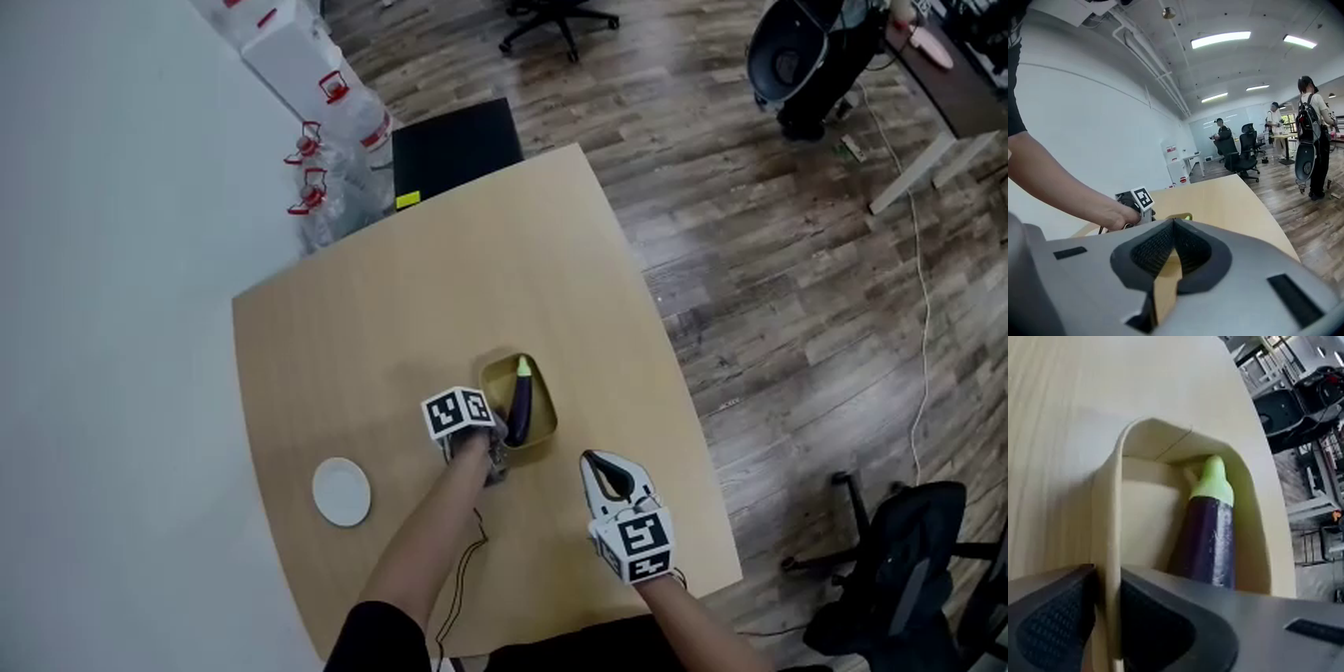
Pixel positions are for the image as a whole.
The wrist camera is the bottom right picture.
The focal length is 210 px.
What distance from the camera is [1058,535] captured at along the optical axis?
0.10 m

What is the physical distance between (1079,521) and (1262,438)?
383mm

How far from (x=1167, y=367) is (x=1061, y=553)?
235mm

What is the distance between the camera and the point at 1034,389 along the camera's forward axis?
3.75 inches

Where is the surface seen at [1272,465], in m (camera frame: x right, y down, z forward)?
(0.177, -0.064, 0.391)

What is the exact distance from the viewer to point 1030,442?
0.295 feet

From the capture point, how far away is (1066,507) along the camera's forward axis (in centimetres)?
10.7

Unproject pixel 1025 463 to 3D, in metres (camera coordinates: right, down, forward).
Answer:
(-0.077, -0.019, 0.086)

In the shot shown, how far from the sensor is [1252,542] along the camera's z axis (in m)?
0.19

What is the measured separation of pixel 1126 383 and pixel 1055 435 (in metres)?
0.09

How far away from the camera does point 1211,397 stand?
11.21 inches

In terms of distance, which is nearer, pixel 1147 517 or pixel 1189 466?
pixel 1147 517

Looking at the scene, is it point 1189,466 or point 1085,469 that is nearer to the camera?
point 1085,469

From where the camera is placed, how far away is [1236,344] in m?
2.54

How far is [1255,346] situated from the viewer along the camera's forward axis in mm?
2340

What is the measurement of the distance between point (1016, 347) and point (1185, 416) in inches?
6.82

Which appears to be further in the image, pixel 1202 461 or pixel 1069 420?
pixel 1202 461
